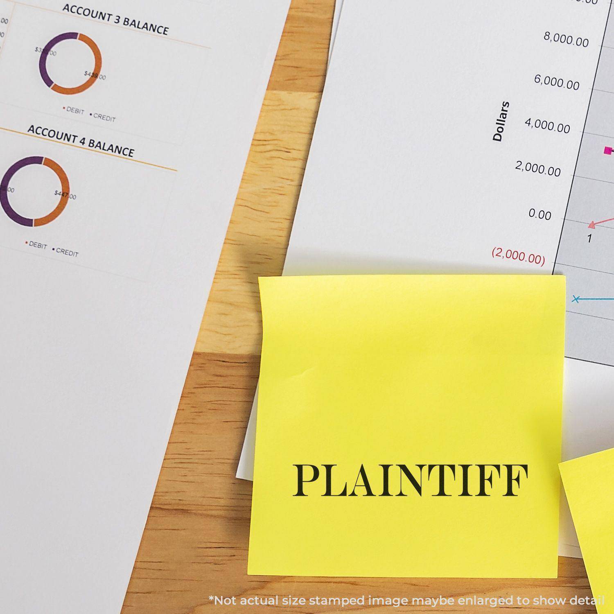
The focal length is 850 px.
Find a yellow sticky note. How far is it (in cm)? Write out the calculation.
Location: (407, 427)
Edge pixels: (250, 535), (562, 321)
Span in the image = √((562 - 250)² + (535 - 321)²) = 378 px
Physical span ≈ 9.4 cm
Depth = focal length · physical span / span in the image = 850 · 9.4 / 378 = 21.1 cm
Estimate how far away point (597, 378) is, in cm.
21.1
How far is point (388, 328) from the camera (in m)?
0.213
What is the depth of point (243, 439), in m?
0.214
